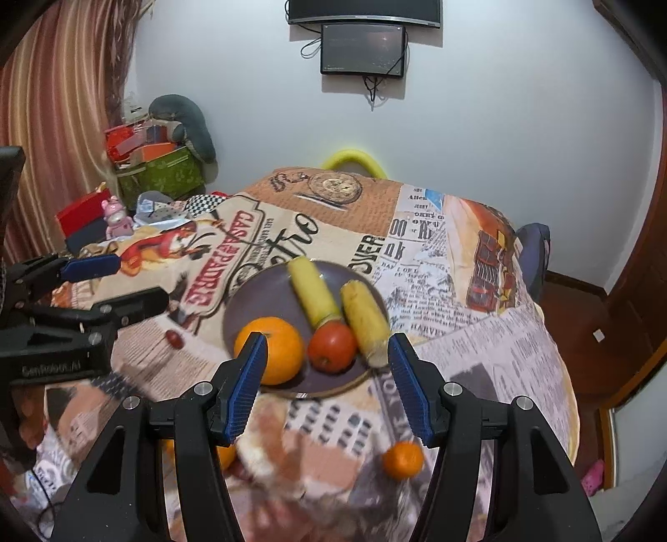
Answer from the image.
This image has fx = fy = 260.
**Would `dist(the tomato at (332, 347)) < dist(the pink toy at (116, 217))` evaluate to true, with dist measured from the camera?
(A) yes
(B) no**
A

**If the robot kept only the left half of the image, would the part of the green box at (174, 174) still be visible?
(A) no
(B) yes**
B

**Would taping a card over the left half of the image leave the pink toy mostly uncovered?
(A) yes
(B) no**
B

**Assuming identical actual sizes, which would cover fewer pixels: the orange at (404, 460) or the pink toy?
(A) the orange
(B) the pink toy**
B

**If the photo were read like a map with north at the top, which of the pink toy or the tomato at (332, 347) would be further north?
(A) the tomato
(B) the pink toy**
B

**In photo terms, if a rope tied to the pink toy is pulled rightwards, does the pink toy move toward the centre or away from the centre?
(A) toward the centre
(B) away from the centre**
A

